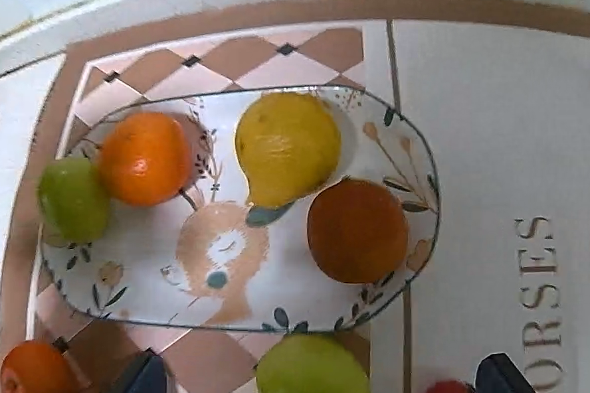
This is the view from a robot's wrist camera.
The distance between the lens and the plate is 257 millimetres.
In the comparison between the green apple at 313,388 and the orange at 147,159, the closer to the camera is the green apple.
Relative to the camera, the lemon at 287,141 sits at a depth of 210 millimetres.
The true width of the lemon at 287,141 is 58 millimetres.
